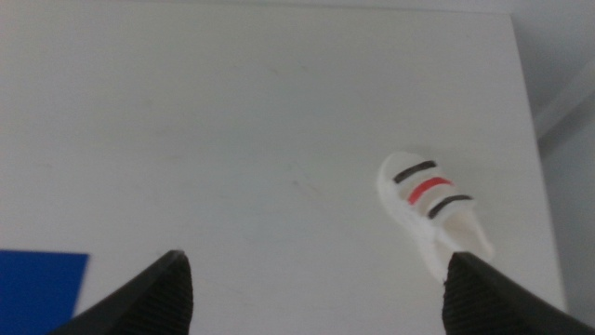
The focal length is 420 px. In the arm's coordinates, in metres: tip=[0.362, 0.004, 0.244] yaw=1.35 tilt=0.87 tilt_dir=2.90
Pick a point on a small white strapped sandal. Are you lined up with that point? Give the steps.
Small white strapped sandal: pixel (434, 207)
Spot straight below the gripper: below the picture
Gap right in the picture ~ 0.106 m
Gap up in the picture ~ 0.110 m
Picture right, in the arm's axes = (cos(yaw), sin(yaw)) = (cos(1.35), sin(1.35)) = (0.219, 0.976)
Picture up, in the arm's axes = (-sin(yaw), cos(yaw)) = (-0.976, 0.219)
Move = gap right * picture right + gap up * picture up = 0.106 * (0.219, 0.976) + 0.110 * (-0.976, 0.219) = (-0.084, 0.128) m
Target = tip + move = (0.362, 0.004) + (-0.084, 0.128) = (0.278, 0.132) m
Length of the move = sqrt((-0.084)**2 + 0.128**2) = 0.153 m
Lined up (within 0.02 m)? 0.153 >= 0.02, so no
